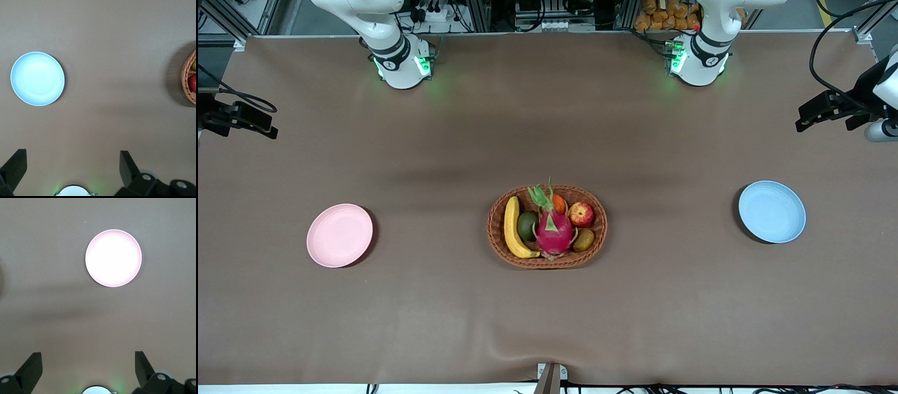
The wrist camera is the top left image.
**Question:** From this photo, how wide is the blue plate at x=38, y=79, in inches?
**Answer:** 7.8 inches, roughly.

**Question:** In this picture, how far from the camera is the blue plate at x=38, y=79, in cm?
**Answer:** About 59.7 centimetres.

